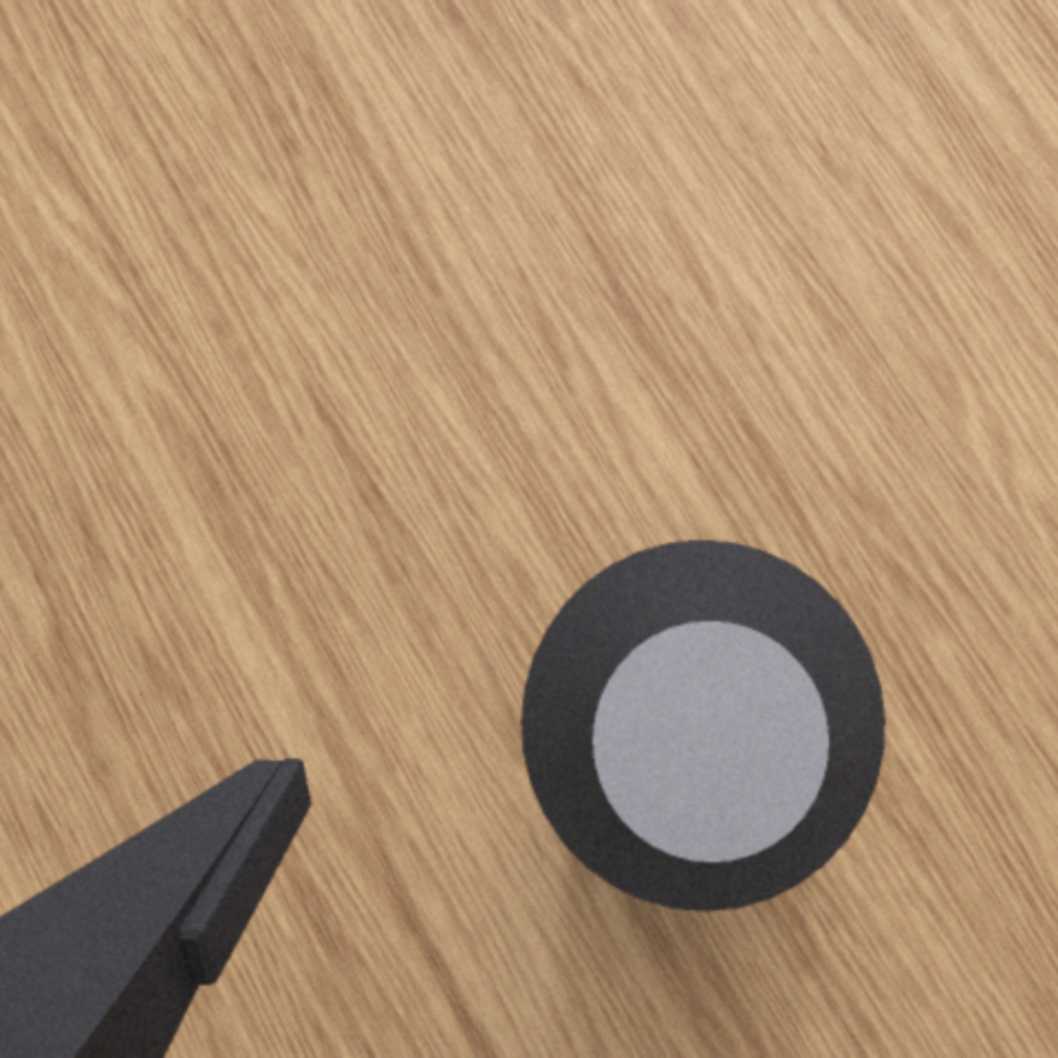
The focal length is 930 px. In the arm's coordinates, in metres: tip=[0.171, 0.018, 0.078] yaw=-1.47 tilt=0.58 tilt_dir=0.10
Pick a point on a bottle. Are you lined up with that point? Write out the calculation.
Bottle: pixel (704, 726)
Spot straight below the gripper: (735, 773)
Offset right in the picture ≈ -0.003 m
Offset up in the picture ≈ 0.005 m
Picture right, in the arm's axes = (cos(yaw), sin(yaw)) = (cos(-1.47), sin(-1.47)) = (0.101, -0.995)
Picture up, in the arm's axes = (-sin(yaw), cos(yaw)) = (0.995, 0.101)
Move = offset right × picture right + offset up × picture up = -0.003 × (0.101, -0.995) + 0.005 × (0.995, 0.101) = (0.005, 0.003) m
Goal = tip + move = (0.171, 0.018) + (0.005, 0.003) = (0.176, 0.021) m
Length of the move = √(0.005² + 0.003²) = 0.006 m
Lined up (within 0.02 m)? 0.006 < 0.02, so yes
